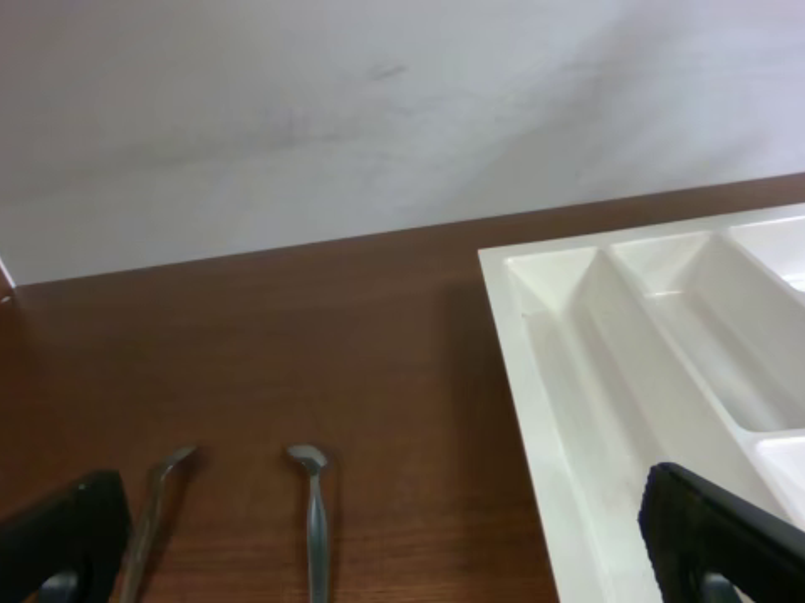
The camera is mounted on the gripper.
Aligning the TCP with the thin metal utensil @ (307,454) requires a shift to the left.
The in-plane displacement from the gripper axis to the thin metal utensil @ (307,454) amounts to 50 mm left and 158 mm down.
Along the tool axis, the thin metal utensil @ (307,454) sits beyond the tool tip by 188 mm.
